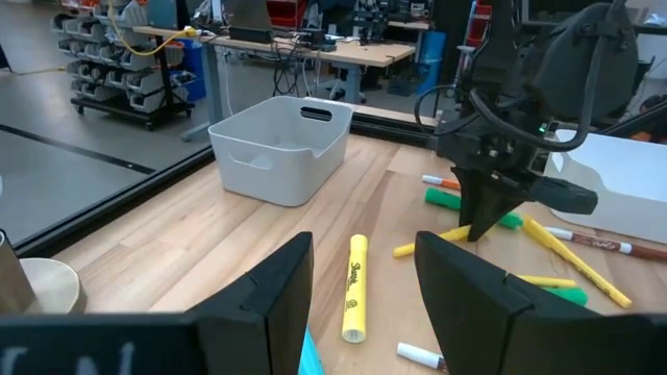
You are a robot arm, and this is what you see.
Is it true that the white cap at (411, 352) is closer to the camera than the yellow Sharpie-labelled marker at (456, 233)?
yes
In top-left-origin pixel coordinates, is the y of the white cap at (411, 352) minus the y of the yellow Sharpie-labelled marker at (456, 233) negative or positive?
positive
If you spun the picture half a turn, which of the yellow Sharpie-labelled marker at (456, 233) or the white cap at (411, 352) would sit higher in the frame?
the white cap
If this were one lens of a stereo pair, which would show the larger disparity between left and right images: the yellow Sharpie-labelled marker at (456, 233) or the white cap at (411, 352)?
the white cap
